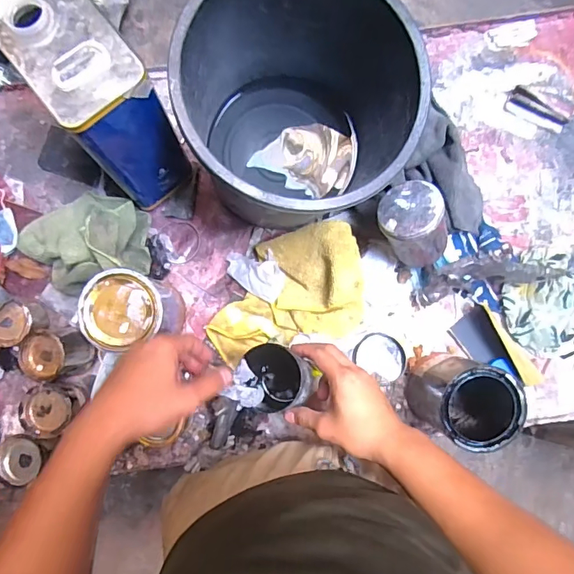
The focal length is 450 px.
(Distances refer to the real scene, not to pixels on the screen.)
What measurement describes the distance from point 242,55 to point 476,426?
0.61 meters

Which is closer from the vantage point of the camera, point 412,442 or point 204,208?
point 412,442

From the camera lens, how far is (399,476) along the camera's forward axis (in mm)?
428

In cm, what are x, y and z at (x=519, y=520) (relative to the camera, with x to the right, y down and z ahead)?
(19.0, 19.2, 35.6)

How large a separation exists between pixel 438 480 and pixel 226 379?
0.23 meters

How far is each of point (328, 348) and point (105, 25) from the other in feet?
1.36

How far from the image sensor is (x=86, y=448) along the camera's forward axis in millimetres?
343

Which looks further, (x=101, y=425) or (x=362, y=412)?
(x=362, y=412)

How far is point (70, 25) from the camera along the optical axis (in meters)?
0.48

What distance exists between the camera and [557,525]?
4.347 ft

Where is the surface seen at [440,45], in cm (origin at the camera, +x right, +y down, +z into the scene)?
(24.2, -37.9, 75.0)

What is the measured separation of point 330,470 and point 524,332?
380 millimetres

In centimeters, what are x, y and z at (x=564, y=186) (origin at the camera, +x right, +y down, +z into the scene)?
(43.1, -15.3, 72.1)

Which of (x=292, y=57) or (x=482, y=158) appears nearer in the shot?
(x=292, y=57)

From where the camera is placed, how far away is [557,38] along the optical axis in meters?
0.75

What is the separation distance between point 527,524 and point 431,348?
13.56 inches

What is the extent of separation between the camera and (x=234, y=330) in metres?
0.66

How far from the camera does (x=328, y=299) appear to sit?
62.9cm

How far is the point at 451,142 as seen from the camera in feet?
2.15

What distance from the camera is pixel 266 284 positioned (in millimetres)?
640

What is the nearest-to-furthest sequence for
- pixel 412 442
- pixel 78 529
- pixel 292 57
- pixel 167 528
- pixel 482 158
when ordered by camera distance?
pixel 78 529 → pixel 412 442 → pixel 167 528 → pixel 292 57 → pixel 482 158

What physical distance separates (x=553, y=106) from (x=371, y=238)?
35.2cm

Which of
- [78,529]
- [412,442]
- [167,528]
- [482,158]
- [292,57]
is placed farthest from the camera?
[482,158]
